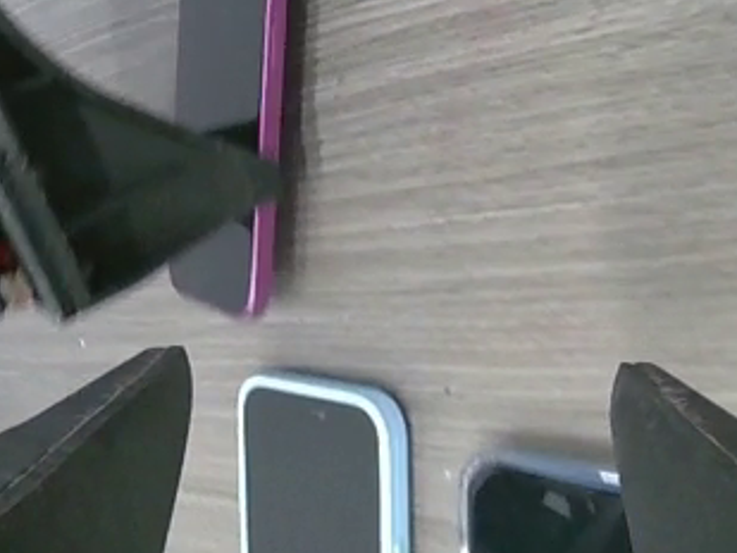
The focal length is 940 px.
the point at x=428, y=470 distance from viewpoint (m): 0.299
closest between the point at x=726, y=551 and the point at x=101, y=327: point at x=726, y=551
the point at x=726, y=87 distance to camera (m): 0.223
the point at x=473, y=137 camera range (m): 0.276
the point at x=337, y=148 observed depth (m): 0.316
d(the point at x=726, y=551, the point at x=101, y=327) (m): 0.369
real distance the point at x=726, y=87 to the point at x=428, y=470 (m): 0.149
the point at x=75, y=110 depth from viewpoint (m): 0.260
